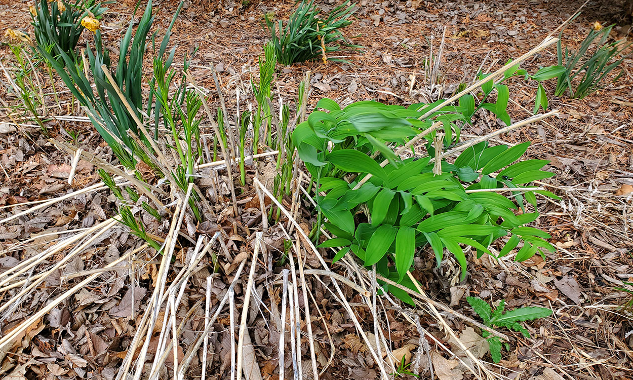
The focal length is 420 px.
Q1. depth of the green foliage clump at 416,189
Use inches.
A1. Its depth is about 29 in.

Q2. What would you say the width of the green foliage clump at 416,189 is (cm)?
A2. Approximately 48 cm.

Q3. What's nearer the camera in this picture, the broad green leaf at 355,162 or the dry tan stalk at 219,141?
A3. The broad green leaf, it seems.

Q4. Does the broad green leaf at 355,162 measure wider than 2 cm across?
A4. yes

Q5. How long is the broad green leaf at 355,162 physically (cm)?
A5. Looks like 10 cm.

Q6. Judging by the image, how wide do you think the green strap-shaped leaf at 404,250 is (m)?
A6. Something like 0.03 m.

